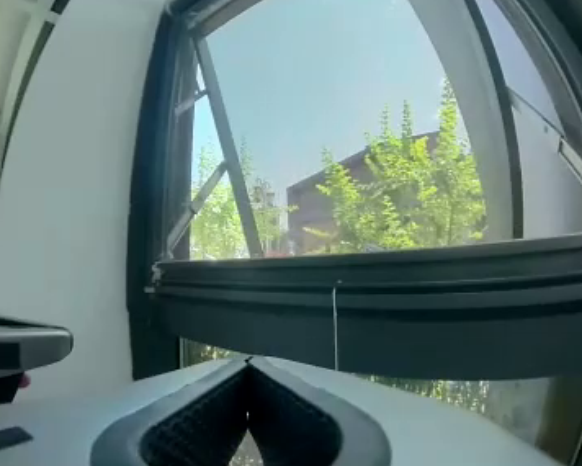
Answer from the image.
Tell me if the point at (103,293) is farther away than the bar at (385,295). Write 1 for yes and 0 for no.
1
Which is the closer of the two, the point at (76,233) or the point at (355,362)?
The point at (355,362), by the look of it.
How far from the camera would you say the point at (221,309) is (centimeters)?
Roughly 33.7 centimeters from the viewpoint.
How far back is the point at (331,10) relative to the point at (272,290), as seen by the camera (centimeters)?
Depth difference is 16.0 centimeters.
